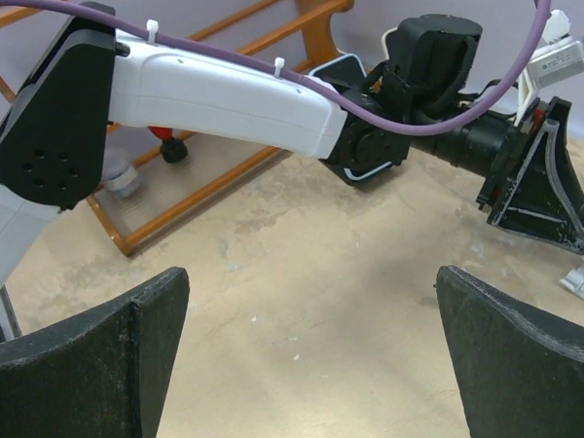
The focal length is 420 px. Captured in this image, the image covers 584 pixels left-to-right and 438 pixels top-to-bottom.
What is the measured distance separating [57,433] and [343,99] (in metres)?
0.310

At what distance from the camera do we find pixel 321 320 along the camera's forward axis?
1.490 ft

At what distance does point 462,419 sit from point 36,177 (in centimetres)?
38.3

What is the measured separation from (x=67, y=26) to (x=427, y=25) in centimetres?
26.3

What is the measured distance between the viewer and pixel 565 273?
422 millimetres

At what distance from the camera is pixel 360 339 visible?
42.8cm

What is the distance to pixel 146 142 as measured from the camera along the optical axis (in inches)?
28.39

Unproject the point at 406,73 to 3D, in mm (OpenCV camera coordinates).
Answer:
(97, -123, 354)

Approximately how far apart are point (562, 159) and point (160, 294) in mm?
367

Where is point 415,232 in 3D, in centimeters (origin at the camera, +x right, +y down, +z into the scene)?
(15.0, 1.6, 50.8)

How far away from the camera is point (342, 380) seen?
0.404 metres

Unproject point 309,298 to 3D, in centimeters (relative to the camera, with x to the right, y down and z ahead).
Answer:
(2.0, 9.0, 47.8)

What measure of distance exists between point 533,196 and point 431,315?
0.512 feet

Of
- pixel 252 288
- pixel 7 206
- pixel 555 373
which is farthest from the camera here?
pixel 252 288

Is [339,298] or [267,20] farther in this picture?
[267,20]

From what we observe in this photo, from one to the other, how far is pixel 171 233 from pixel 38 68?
12.85 inches

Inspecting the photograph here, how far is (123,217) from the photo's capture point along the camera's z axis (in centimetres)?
65.0

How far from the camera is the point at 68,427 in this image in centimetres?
7.9

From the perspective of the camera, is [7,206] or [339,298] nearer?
[7,206]

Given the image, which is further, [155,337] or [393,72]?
[393,72]

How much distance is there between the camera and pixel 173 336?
0.135 meters

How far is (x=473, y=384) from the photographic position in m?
0.111

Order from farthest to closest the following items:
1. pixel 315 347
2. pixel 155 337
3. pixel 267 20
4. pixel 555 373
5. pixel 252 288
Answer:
pixel 267 20
pixel 252 288
pixel 315 347
pixel 155 337
pixel 555 373
